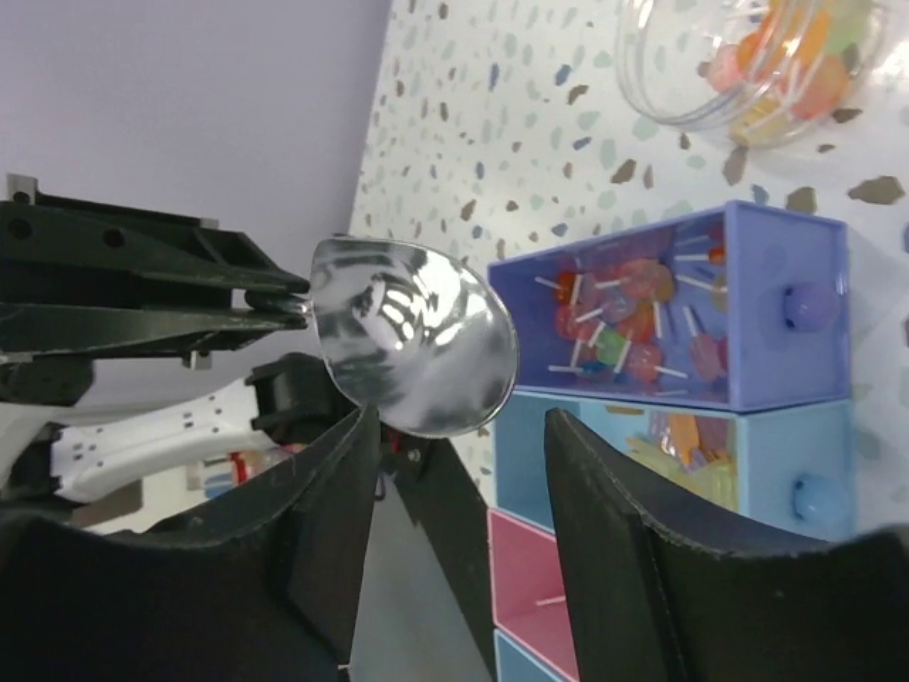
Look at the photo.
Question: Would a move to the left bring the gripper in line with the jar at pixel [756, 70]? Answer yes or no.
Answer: No.

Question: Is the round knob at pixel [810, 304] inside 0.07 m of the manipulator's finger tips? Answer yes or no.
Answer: No.

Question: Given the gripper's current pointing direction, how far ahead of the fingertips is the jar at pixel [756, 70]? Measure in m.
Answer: 0.152 m.

